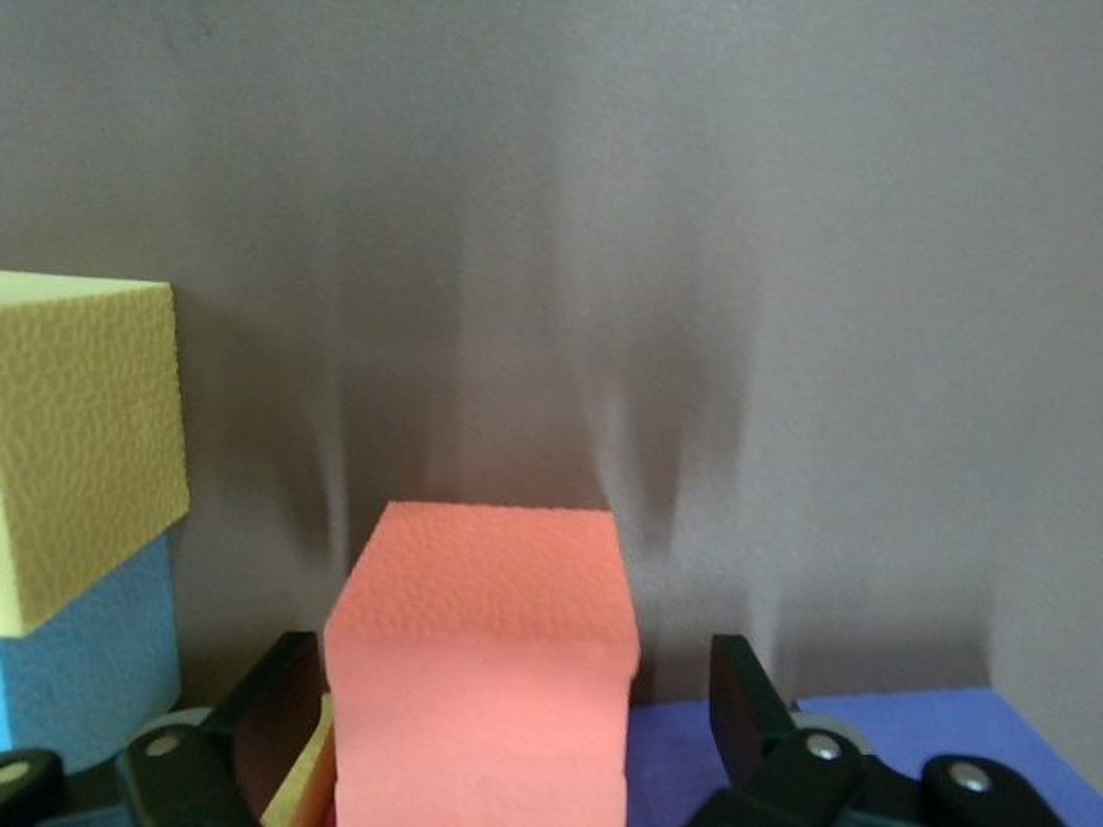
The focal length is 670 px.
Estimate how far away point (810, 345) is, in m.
0.17
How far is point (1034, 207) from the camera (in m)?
0.16
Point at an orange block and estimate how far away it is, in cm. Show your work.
Position in the image: (485, 638)
Endpoints: (328, 665), (636, 665)
Apparent size = 636 − 328 = 308 px
Real size ≈ 5.6 cm
Distance from the camera = focal length × real size ÷ apparent size = 670 × 5.6 ÷ 308 = 12.2 cm
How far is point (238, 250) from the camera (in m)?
0.16
